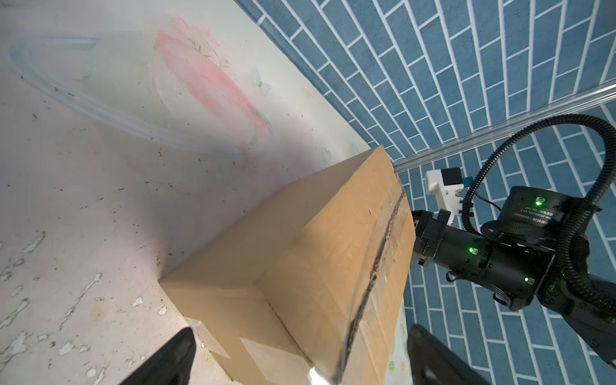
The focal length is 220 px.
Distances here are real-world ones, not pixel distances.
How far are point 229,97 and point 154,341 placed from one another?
0.996 feet

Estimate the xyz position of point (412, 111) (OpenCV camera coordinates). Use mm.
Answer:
(326, -268, 625)

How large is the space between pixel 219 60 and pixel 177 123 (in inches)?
5.29

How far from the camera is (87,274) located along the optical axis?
0.18 meters

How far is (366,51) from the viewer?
478mm

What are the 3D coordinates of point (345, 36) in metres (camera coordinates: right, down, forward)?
(0.097, -0.341, 0.454)

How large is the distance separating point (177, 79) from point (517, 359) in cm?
87.1

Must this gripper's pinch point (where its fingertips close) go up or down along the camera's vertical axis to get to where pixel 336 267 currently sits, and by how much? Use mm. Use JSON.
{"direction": "up", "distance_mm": 18}

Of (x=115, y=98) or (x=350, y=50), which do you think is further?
(x=350, y=50)

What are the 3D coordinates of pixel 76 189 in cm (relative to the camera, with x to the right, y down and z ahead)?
(-19.3, -1.8, 18.7)

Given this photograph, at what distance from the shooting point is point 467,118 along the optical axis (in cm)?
64.1

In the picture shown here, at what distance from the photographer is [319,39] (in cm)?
46.3

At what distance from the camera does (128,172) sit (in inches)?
8.49

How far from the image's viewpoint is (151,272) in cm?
21.3

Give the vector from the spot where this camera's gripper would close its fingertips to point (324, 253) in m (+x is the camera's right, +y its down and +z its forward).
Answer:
(0.016, -0.026, 0.037)

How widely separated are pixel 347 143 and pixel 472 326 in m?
0.58

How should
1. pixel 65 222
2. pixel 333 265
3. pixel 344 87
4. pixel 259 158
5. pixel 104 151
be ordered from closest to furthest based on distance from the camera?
pixel 333 265, pixel 65 222, pixel 104 151, pixel 259 158, pixel 344 87

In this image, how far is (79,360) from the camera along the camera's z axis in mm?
167

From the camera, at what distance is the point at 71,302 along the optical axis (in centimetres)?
17.1

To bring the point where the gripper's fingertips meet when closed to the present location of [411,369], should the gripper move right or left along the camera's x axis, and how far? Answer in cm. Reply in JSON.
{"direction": "right", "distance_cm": 4.7}

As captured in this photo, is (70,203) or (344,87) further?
(344,87)

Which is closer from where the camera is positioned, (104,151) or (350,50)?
(104,151)

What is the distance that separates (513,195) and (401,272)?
0.590ft

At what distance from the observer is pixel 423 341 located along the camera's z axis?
0.263 feet

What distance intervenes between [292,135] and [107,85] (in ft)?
0.89

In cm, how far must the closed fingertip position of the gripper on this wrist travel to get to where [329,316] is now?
3.2

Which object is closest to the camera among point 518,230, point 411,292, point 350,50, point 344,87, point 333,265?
point 333,265
